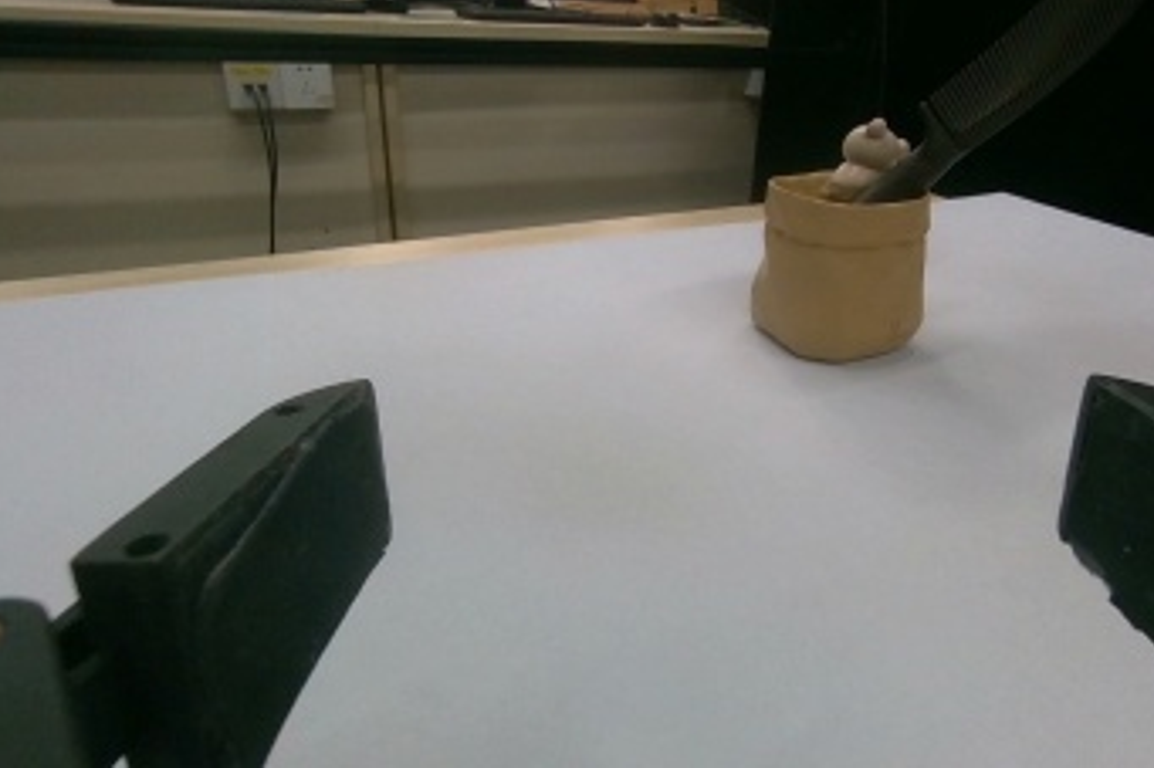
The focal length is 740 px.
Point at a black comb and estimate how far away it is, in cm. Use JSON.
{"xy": [1016, 62], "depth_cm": 30.8}
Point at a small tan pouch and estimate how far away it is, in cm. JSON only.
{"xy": [840, 279], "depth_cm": 33.1}
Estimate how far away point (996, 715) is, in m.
0.184
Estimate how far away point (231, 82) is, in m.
1.244
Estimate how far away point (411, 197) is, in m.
1.497
